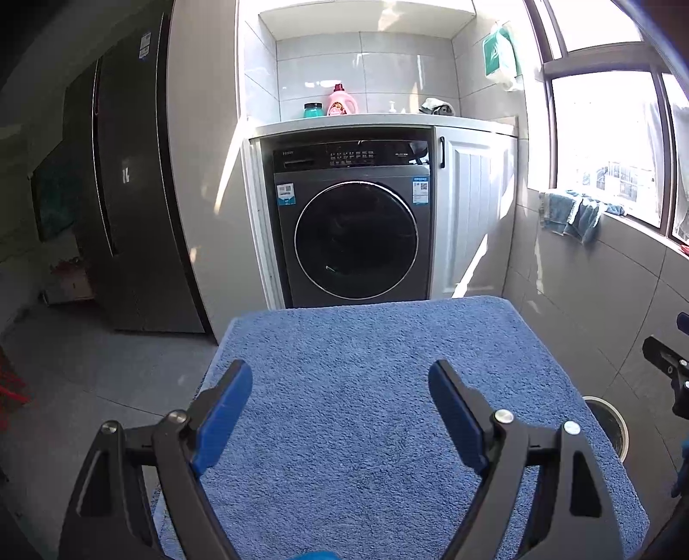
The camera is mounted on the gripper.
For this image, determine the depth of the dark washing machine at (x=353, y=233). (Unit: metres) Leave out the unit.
1.00
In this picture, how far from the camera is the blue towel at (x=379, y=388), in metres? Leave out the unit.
0.35
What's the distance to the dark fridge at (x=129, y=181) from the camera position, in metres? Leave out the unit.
0.86
